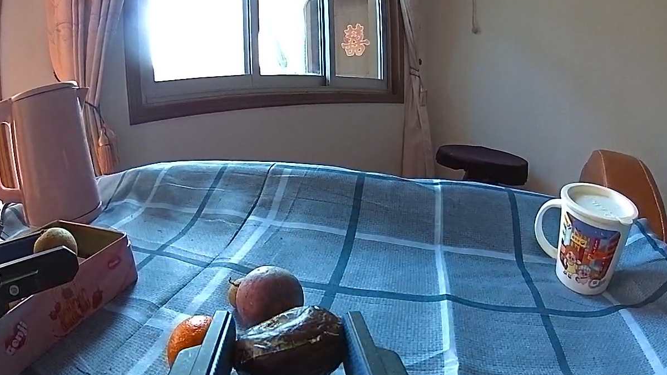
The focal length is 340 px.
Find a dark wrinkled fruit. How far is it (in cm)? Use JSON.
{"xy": [295, 349], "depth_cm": 9.7}
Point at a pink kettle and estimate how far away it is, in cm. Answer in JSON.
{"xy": [53, 178], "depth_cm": 42.9}
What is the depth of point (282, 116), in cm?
158.8
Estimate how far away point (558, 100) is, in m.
1.55
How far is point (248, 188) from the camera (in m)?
0.47
